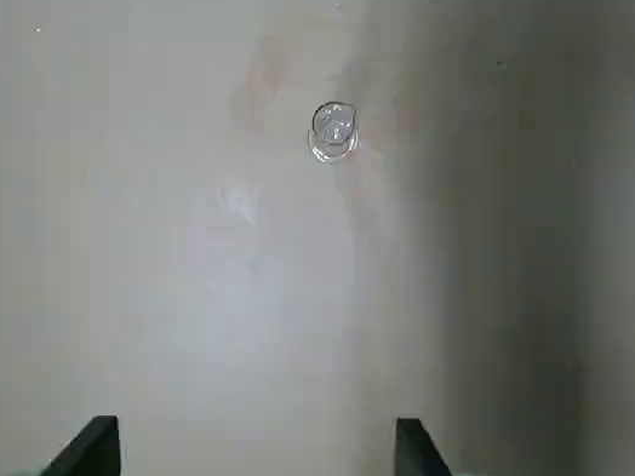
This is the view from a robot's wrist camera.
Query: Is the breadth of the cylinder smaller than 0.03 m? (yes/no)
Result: no
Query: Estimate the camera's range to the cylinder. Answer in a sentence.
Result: It's 0.565 m away.
